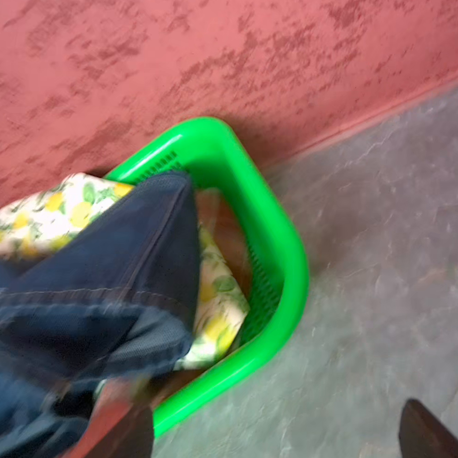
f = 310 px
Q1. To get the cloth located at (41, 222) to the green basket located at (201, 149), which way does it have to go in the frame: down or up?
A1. up

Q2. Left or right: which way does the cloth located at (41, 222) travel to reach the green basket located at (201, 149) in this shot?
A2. right

